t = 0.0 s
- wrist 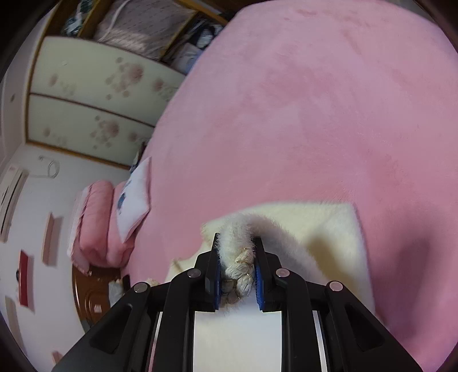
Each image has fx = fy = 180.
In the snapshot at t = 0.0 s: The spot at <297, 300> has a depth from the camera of 53 mm.
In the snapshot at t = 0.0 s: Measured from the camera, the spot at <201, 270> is 75 mm away.
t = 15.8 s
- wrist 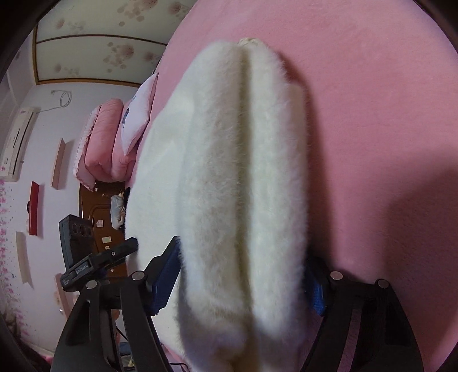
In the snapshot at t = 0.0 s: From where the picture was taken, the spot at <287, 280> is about 66 mm away.
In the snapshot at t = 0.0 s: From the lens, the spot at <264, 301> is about 61 mm away.
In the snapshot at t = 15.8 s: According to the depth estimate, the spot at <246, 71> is 93 mm from the camera.
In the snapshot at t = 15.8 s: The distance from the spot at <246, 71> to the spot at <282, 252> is 106 mm.
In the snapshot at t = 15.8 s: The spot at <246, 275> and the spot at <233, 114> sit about 83 mm from each other.
